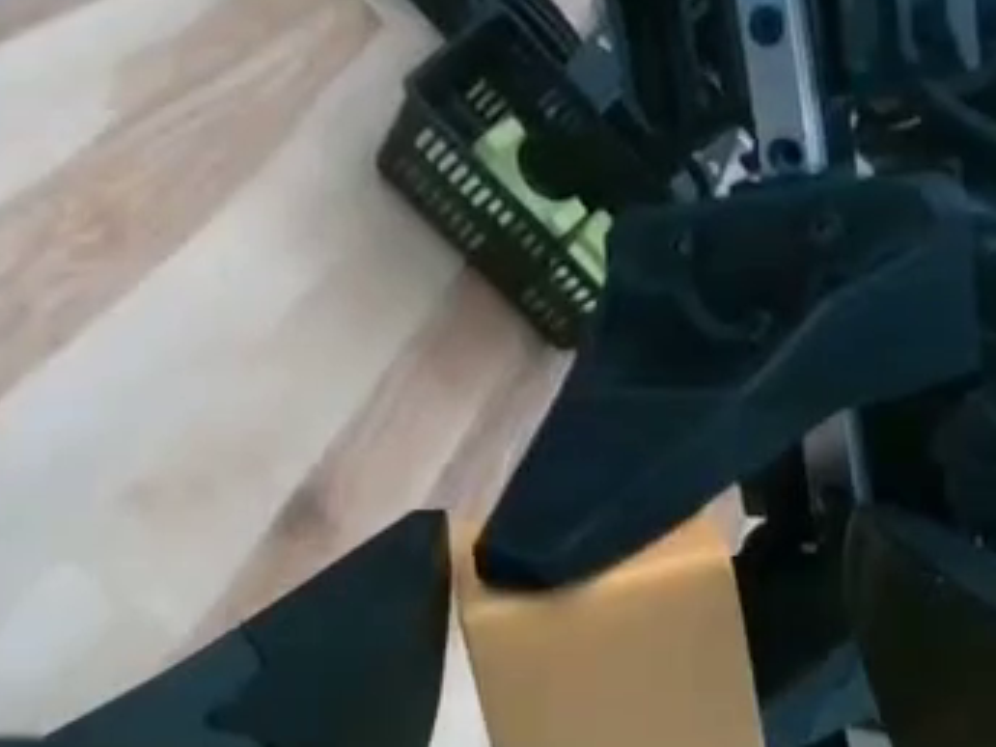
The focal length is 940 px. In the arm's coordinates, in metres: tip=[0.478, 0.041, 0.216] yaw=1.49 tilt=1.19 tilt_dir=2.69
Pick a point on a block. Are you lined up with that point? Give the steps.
Block: at (609, 658)
Spot straight below the gripper: (655, 548)
Offset right in the picture ≈ -0.003 m
Offset up in the picture ≈ -0.012 m
Picture right, in the arm's axes = (cos(yaw), sin(yaw)) = (cos(1.49), sin(1.49)) = (0.081, 0.997)
Picture up, in the arm's axes = (-sin(yaw), cos(yaw)) = (-0.997, 0.081)
Move = offset right × picture right + offset up × picture up = -0.003 × (0.081, 0.997) + (-0.012) × (-0.997, 0.081) = (0.012, -0.004) m
New position = tip + move = (0.478, 0.041) + (0.012, -0.004) = (0.490, 0.037) m
Distance to move = √(0.012² + (-0.004)²) = 0.013 m
Lined up (within 0.02 m)? 0.013 < 0.02, so yes
